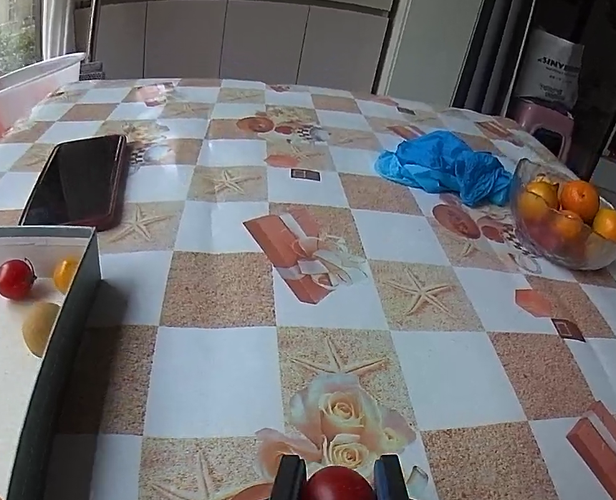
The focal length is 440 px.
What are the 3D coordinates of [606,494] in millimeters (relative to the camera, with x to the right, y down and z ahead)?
(156, 118, 164)

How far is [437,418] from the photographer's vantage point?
0.196 m

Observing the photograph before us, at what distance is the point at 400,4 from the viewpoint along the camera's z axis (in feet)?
4.680

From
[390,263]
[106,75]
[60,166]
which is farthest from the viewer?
[106,75]

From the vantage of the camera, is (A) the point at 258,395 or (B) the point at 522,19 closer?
(A) the point at 258,395

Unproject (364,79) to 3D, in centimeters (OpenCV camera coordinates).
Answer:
(20.5, -67.5, 162.7)

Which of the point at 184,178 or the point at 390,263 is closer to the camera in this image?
the point at 390,263

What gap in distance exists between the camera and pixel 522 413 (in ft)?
0.668

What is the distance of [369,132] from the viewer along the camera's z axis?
51.7cm

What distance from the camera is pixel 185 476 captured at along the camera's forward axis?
0.157 meters

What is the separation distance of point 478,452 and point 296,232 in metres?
0.189

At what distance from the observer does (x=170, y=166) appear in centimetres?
37.6

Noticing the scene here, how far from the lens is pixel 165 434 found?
172 mm

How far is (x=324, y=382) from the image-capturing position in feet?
0.676

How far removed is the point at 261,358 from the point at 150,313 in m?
0.068

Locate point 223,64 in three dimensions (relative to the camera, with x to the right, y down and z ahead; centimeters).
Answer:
(-31.9, -70.8, 154.2)

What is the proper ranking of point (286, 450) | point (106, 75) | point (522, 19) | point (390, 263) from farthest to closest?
point (106, 75)
point (522, 19)
point (390, 263)
point (286, 450)

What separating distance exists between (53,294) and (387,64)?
1558 mm

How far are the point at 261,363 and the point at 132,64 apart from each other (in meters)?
1.614

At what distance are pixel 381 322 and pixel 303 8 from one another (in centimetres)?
151.8

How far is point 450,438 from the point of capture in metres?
0.188

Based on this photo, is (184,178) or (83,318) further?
(184,178)

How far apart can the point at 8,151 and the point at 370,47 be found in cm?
144.0
